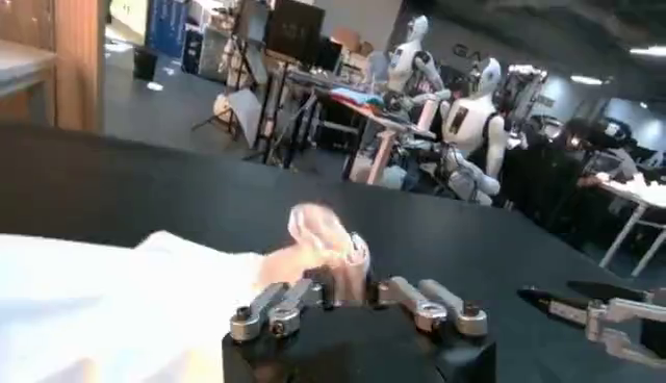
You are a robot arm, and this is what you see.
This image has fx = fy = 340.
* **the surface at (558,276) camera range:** 537 millimeters.
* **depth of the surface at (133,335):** 238 millimeters.
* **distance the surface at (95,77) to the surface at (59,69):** 180 millimeters.
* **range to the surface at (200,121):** 3462 millimeters.
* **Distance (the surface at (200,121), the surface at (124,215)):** 3369 millimeters.
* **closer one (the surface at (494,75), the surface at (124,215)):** The surface at (124,215).
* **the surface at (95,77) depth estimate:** 901 millimeters.
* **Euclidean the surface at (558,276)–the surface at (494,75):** 1689 millimeters.
